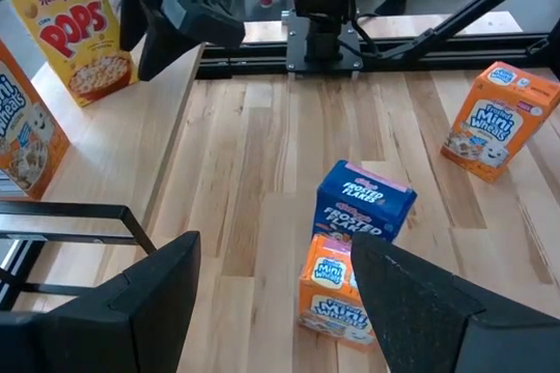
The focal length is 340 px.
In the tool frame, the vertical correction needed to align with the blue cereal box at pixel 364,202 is 5 centimeters down.
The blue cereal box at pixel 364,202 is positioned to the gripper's right.
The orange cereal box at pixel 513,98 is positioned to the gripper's right.
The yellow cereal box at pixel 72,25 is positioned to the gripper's left.
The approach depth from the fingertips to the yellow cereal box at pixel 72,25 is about 24 centimeters.
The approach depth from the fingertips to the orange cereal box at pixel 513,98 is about 26 centimeters.
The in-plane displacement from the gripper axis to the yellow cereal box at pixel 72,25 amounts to 17 centimeters to the left and 9 centimeters up.
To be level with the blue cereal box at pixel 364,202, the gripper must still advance 16 centimeters.
